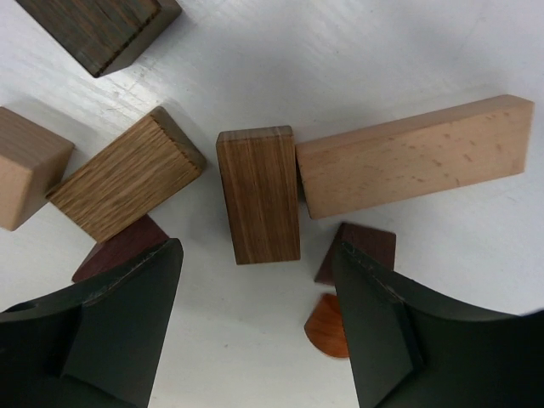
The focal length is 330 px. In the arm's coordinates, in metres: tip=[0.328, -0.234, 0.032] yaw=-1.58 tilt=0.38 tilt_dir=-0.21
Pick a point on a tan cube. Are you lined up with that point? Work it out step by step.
Tan cube: pixel (35, 155)
Going straight down, the gripper lands at: (256, 247)
Offset right in the image: about -0.079 m
Offset up in the image: about 0.046 m
Image right, in the arm's axes = (cos(yaw), sin(yaw)) = (cos(-1.58), sin(-1.58)) = (-0.009, -1.000)
Image up, in the arm's axes = (-sin(yaw), cos(yaw)) = (1.000, -0.009)
Move = offset right * image right + offset up * image up = -0.079 * (-0.009, -1.000) + 0.046 * (1.000, -0.009) = (0.047, 0.079) m
New position = tip + move = (0.328, -0.234) + (0.047, 0.079) = (0.375, -0.155) m
Distance to move = sqrt(0.047^2 + 0.079^2) = 0.092 m
Lined up (within 0.02 m)? 0.092 >= 0.02, so no
